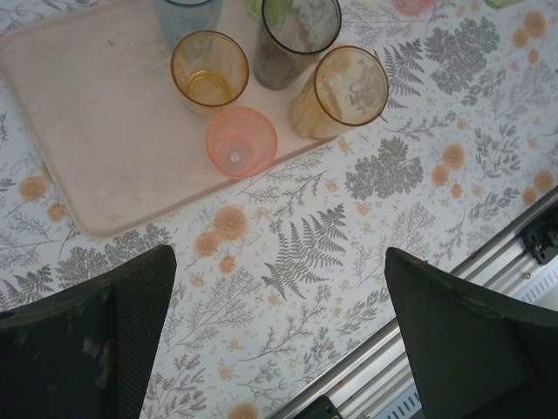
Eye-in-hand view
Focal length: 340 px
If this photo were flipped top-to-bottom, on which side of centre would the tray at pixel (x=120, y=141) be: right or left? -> left
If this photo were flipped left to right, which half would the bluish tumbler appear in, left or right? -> right
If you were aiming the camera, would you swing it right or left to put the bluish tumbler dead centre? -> left
